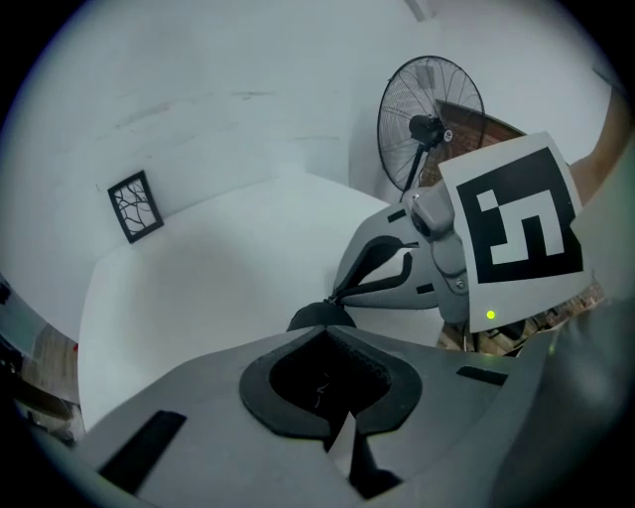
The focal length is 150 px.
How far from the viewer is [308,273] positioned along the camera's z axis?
224mm

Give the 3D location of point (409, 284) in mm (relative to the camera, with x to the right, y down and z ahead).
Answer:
(70, 25, 108)

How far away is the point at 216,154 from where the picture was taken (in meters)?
0.329

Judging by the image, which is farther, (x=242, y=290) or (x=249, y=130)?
(x=249, y=130)

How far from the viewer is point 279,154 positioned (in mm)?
465

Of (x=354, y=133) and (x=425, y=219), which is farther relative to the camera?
(x=354, y=133)

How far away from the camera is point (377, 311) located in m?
0.184

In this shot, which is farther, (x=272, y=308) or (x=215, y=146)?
(x=215, y=146)

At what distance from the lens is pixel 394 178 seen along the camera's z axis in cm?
72.8

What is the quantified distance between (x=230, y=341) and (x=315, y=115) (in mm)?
707

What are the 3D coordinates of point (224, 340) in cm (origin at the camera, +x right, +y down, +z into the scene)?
(-11.3, 10.4, 14.3)

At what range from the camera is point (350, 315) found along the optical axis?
180 millimetres

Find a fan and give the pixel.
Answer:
[429,124]

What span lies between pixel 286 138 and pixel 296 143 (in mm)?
48

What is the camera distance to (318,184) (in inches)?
19.21

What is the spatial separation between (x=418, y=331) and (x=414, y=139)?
3.282 ft

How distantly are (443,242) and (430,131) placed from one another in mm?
917

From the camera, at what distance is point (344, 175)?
2.527 feet
